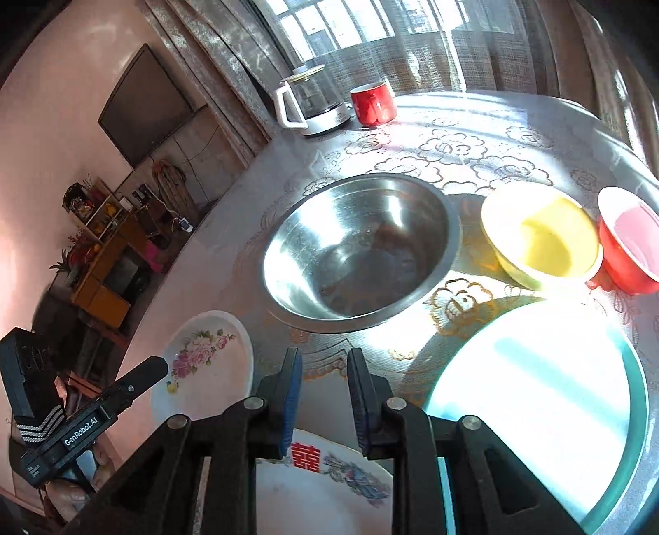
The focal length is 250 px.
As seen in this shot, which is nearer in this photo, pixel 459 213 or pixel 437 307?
pixel 437 307

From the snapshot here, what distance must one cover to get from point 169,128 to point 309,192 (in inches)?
58.26

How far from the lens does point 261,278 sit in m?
0.211

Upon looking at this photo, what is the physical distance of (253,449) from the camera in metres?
0.063

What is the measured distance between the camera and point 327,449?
124 millimetres

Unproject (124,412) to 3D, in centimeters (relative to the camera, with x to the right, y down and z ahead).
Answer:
(-31.1, 19.4, 26.4)

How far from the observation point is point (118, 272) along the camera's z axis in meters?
2.102

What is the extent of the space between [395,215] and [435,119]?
0.339 meters

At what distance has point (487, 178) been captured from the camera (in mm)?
245

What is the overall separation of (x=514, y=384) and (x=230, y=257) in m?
0.370

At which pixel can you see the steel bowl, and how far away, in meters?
(363, 247), 0.257 meters

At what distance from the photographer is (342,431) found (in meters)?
0.162

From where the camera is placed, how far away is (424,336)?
18.0 centimetres

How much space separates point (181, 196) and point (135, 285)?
1.403m

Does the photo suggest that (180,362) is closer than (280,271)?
No

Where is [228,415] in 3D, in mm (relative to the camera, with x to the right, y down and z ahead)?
(-31, 41, 70)

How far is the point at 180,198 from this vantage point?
1.614m

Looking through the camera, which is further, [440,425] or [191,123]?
[191,123]
